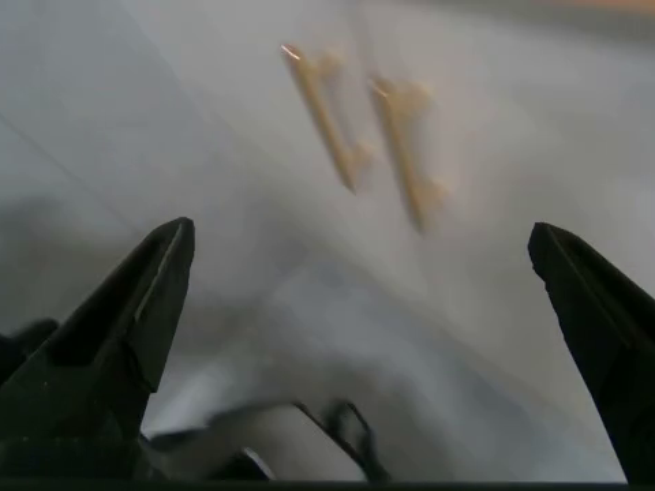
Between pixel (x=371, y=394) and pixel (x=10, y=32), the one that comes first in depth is pixel (x=10, y=32).
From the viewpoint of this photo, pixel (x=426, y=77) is 27 centimeters away.
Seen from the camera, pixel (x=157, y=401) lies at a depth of 102 centimeters.
